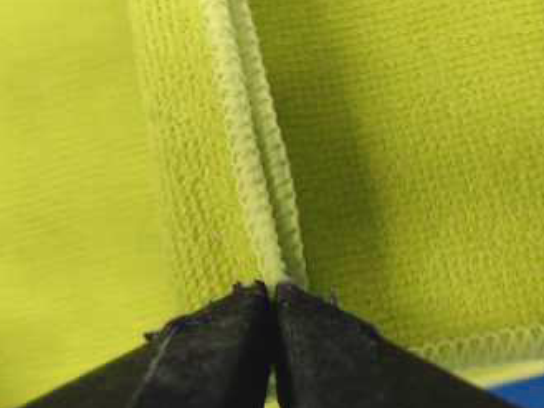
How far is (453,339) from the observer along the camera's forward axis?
0.19 meters

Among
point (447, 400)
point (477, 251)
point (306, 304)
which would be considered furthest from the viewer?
point (477, 251)

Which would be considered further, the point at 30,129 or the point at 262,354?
the point at 30,129

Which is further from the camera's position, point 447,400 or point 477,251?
point 477,251

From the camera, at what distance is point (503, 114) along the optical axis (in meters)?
0.20

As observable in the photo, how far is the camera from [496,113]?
0.20m

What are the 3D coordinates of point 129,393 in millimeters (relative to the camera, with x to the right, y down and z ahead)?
(-14, 18, 102)

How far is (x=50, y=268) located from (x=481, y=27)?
0.10 meters

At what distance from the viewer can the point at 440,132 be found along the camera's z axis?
20.2cm

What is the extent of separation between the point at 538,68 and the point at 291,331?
0.10 meters

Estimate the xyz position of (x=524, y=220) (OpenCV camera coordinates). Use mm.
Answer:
(46, 3, 197)

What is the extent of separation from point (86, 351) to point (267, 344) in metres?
0.09

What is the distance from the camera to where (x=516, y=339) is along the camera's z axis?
19.3 cm

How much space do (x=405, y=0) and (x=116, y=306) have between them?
0.09m

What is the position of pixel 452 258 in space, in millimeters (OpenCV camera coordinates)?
(33, 10, 196)

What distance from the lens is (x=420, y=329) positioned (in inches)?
7.67

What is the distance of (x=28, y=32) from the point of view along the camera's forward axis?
9.19 inches

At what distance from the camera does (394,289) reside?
196 millimetres

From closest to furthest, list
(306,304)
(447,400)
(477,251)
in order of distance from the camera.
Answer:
1. (447,400)
2. (306,304)
3. (477,251)

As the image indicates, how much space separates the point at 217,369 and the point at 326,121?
99 mm

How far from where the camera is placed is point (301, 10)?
0.690 ft

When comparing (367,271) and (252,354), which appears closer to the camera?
(252,354)

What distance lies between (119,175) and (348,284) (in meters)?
0.06
